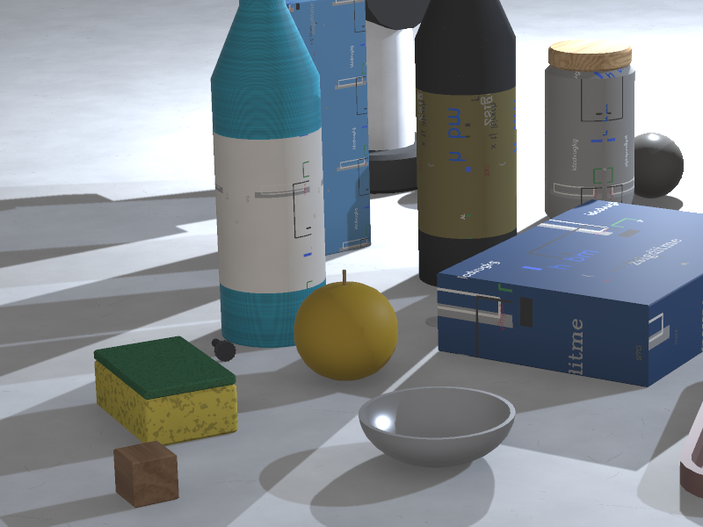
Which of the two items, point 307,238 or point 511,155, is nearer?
point 307,238

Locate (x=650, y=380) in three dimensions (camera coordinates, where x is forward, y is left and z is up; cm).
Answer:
(150.8, -19.7, -7.7)

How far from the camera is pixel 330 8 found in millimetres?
1786

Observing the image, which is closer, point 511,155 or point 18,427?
point 18,427

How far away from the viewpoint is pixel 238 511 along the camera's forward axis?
1.318 m

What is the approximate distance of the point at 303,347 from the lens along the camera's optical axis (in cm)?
151.7

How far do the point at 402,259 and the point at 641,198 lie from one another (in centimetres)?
27.2

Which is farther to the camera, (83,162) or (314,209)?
(83,162)

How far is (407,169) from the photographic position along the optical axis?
6.623 feet

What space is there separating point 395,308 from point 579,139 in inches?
10.67

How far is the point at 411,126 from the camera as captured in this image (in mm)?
2046

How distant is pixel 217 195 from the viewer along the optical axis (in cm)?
160.5

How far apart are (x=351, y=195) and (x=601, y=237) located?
259 millimetres

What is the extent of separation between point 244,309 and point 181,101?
0.852 m

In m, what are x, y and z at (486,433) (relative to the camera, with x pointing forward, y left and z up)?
(1.353, -0.080, -0.100)

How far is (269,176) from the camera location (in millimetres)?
1575

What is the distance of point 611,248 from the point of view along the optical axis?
1625 mm

